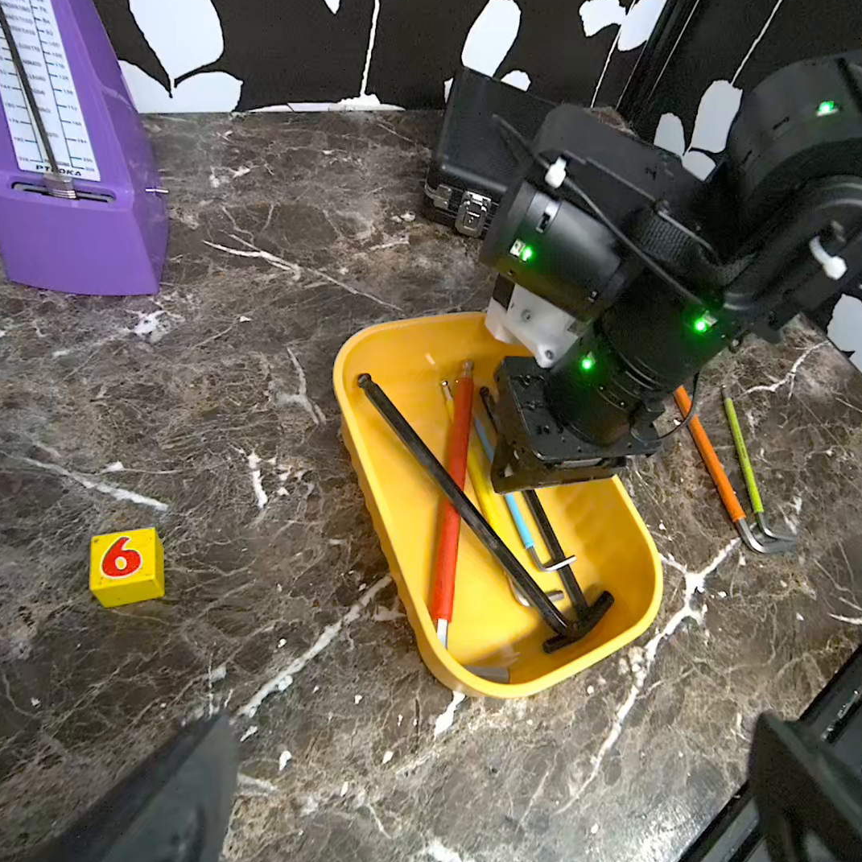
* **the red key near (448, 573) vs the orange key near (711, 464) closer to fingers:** the red key
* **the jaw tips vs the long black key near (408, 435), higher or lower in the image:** lower
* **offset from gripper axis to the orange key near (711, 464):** right by 0.188 m, then down by 0.150 m
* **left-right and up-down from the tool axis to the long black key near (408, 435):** left by 0.062 m, then down by 0.073 m
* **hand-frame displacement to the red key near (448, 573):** left by 0.034 m, then down by 0.140 m, then forward by 0.210 m
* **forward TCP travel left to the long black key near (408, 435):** 0.260 m
